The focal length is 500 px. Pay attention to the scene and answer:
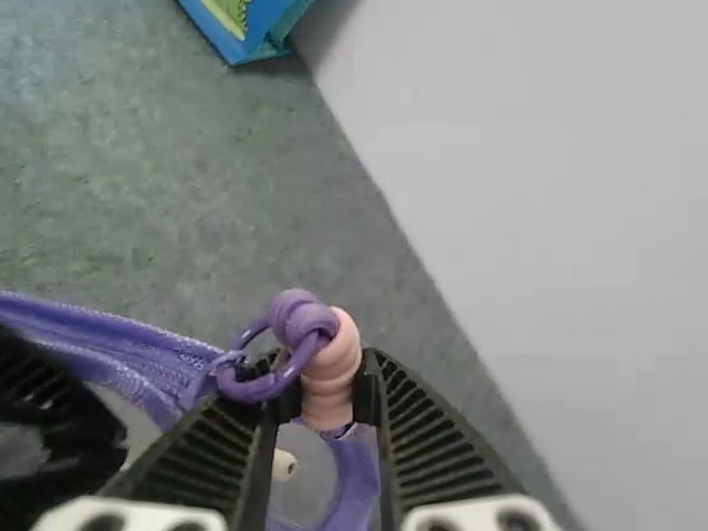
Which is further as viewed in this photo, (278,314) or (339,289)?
(339,289)

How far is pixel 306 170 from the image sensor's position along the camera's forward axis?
0.506 metres

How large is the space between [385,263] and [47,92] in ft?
1.049

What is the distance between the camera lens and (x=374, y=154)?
56.1 centimetres

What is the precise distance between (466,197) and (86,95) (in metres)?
0.349

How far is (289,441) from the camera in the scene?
0.367 m

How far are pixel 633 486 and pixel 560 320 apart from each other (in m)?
0.182

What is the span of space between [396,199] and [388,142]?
6.3 cm

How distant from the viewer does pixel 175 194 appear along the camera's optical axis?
40.6cm

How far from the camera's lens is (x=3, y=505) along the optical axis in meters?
0.127

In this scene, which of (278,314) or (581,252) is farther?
(581,252)

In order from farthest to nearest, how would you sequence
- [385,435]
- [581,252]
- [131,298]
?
[581,252]
[131,298]
[385,435]

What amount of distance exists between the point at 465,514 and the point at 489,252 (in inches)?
17.48

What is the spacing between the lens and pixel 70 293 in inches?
12.92

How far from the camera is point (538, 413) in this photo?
0.524 meters

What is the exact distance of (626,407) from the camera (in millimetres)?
464

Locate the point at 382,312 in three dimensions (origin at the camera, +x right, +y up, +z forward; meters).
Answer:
(0.017, -0.044, 0.471)

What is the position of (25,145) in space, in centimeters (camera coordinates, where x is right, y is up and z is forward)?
(-24.1, 8.6, 35.6)

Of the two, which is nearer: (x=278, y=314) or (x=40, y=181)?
(x=278, y=314)

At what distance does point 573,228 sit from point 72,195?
40.5cm

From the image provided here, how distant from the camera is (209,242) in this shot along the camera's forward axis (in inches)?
15.86

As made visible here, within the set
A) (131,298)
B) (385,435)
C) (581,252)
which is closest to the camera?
(385,435)

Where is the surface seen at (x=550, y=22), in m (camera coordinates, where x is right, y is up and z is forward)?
(0.155, 0.204, 0.419)
